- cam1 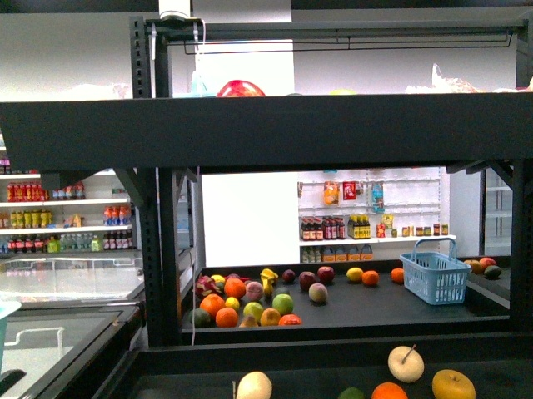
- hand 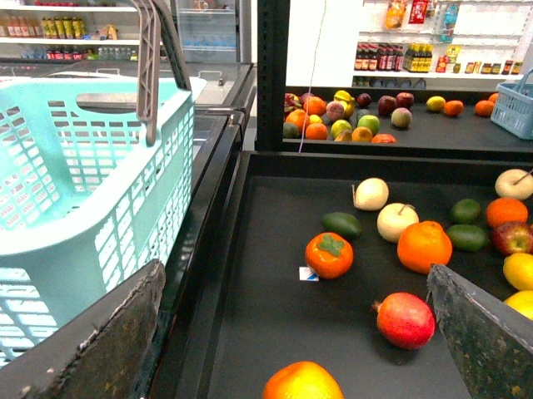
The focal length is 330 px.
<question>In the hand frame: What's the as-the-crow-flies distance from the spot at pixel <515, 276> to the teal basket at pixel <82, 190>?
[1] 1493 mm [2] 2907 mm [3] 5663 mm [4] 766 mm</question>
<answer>[4]</answer>
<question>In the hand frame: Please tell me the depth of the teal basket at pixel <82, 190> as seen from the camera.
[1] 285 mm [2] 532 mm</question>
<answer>[2]</answer>
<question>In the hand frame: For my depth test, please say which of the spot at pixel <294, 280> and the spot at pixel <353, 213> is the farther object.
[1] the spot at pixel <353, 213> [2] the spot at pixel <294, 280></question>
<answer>[1]</answer>
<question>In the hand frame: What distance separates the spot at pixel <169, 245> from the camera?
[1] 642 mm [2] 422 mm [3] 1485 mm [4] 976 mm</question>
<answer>[2]</answer>
